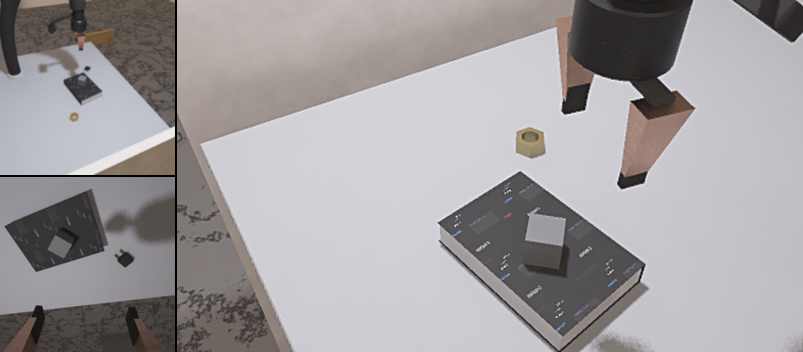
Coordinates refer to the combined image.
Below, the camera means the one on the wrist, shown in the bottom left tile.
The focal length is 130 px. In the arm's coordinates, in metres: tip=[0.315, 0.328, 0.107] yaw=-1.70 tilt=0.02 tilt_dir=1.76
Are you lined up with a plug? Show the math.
Plug: at (124, 259)
Going straight down, the gripper lands at: (87, 239)
Error right in the image: about 0.100 m
Error up in the image: about -0.062 m
Image right, in the arm's axes = (cos(yaw), sin(yaw)) = (cos(-1.70), sin(-1.70)) = (-0.129, -0.992)
Image up, in the arm's axes = (-sin(yaw), cos(yaw)) = (0.992, -0.129)
Move = error right * image right + error up * image up = 0.100 * (-0.129, -0.992) + (-0.062) * (0.992, -0.129) = (-0.074, -0.091) m
Target = tip + move = (0.315, 0.328) + (-0.074, -0.091) = (0.241, 0.237) m
Length of the move = sqrt((-0.074)^2 + (-0.091)^2) = 0.117 m
Lined up (within 0.02 m)? 0.117 >= 0.02, so no
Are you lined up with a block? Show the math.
Block: at (61, 243)
Going straight down, the gripper lands at: (87, 239)
Error right in the image: about -0.054 m
Error up in the image: about 0.005 m, after correcting for the viewing angle (in raw pixels, the point is below the landing spot)
Image right, in the arm's axes = (cos(yaw), sin(yaw)) = (cos(-1.70), sin(-1.70)) = (-0.129, -0.992)
Image up, in the arm's axes = (-sin(yaw), cos(yaw)) = (0.992, -0.129)
Move = error right * image right + error up * image up = -0.054 * (-0.129, -0.992) + 0.005 * (0.992, -0.129) = (0.012, 0.053) m
Target = tip + move = (0.315, 0.328) + (0.012, 0.053) = (0.327, 0.381) m
Length of the move = sqrt(0.012^2 + 0.053^2) = 0.054 m
Lined up (within 0.02 m)? 0.054 >= 0.02, so no
